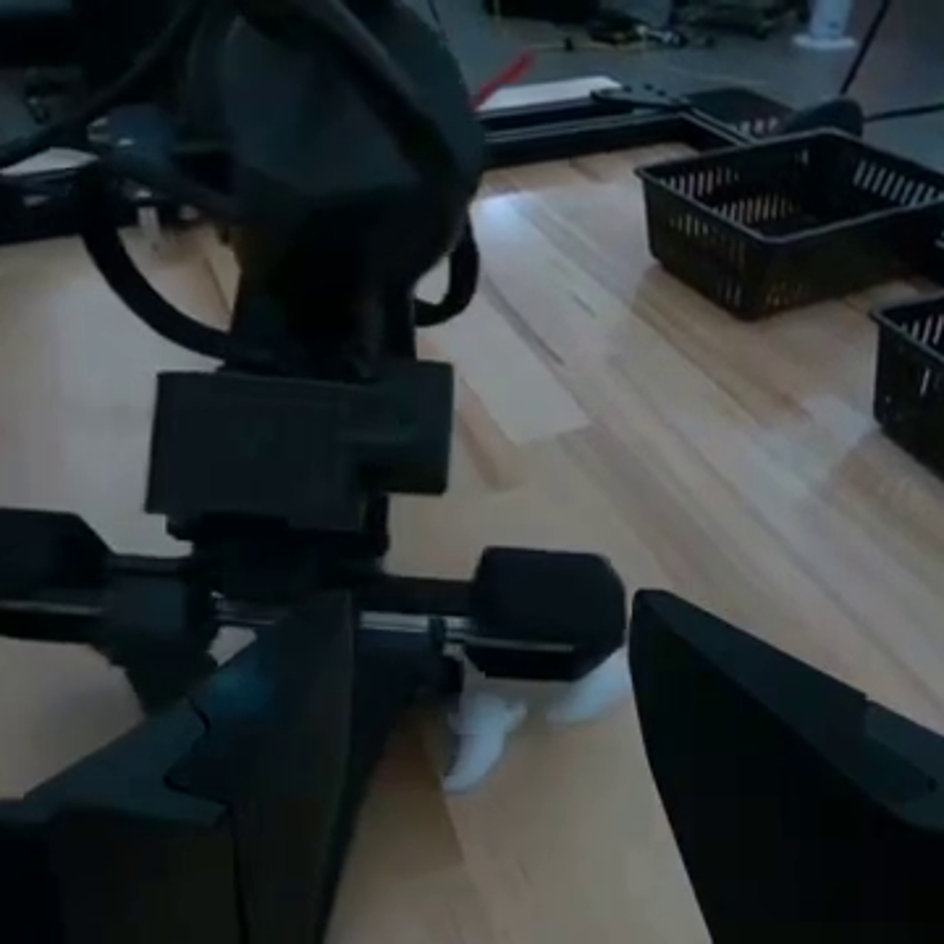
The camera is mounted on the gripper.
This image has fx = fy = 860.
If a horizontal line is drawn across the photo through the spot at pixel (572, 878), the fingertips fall above it.
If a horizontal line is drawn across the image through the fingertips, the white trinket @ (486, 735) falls below it.
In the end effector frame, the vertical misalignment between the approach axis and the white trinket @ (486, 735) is 11.2 cm down.
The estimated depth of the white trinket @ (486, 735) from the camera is 26.3 cm.
